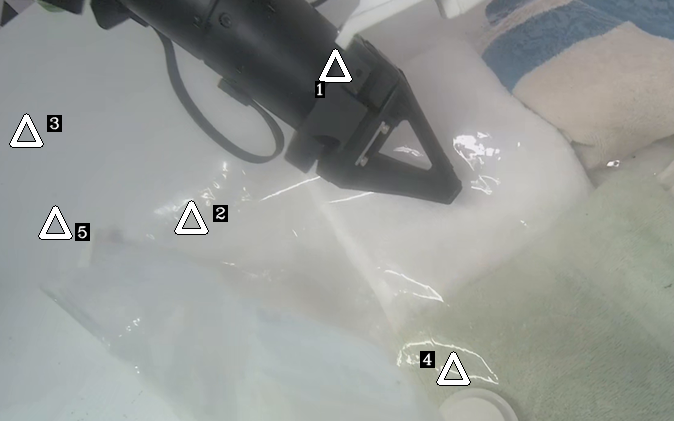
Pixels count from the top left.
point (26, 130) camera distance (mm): 468
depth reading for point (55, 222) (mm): 404
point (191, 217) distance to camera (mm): 368
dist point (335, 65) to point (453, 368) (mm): 179
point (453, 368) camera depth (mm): 243
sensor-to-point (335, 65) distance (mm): 222
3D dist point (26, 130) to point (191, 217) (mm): 225
